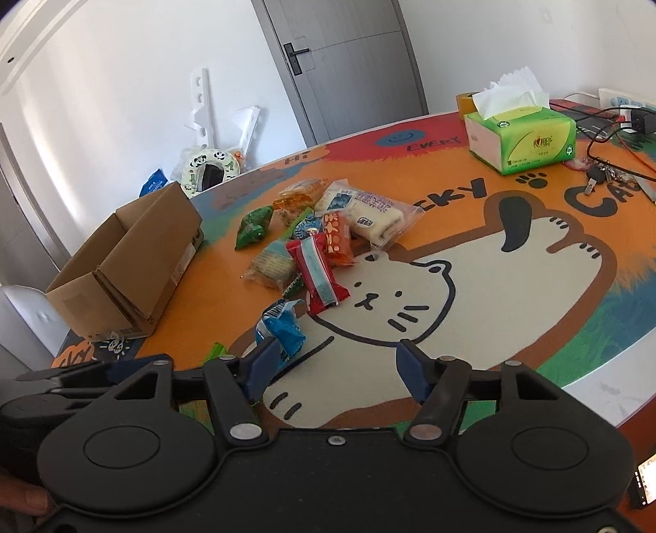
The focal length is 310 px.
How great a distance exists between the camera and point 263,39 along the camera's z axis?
1451mm

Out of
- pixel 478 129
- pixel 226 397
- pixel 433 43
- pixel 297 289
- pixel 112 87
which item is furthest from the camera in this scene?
pixel 112 87

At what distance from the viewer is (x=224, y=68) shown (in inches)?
60.21

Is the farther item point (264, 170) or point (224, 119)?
point (224, 119)

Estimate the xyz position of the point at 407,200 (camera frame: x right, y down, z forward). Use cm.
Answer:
(7.9, -7.9, 33.3)

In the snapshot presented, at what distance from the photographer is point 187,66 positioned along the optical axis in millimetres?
1471

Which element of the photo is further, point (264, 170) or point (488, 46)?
point (488, 46)

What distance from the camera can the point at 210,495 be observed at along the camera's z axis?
1.49 inches

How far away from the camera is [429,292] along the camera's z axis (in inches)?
8.74

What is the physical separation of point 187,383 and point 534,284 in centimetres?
22.2

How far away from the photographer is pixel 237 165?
166.1 centimetres

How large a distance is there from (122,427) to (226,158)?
1805 mm

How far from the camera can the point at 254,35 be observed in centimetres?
142.6

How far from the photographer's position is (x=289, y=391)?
0.630 ft

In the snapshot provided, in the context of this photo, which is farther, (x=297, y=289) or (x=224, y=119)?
(x=224, y=119)

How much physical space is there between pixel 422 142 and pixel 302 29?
1.63m

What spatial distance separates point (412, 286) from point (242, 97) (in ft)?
6.33

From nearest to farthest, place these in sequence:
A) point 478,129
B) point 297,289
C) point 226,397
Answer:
point 226,397, point 297,289, point 478,129

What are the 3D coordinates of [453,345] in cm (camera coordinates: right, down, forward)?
(7.4, 4.7, 18.1)

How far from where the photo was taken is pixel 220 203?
1.748 ft

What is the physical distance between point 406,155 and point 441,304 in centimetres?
30.9

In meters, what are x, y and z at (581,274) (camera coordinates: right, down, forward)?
(0.187, 0.003, 0.181)

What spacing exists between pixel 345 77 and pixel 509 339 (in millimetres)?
1958
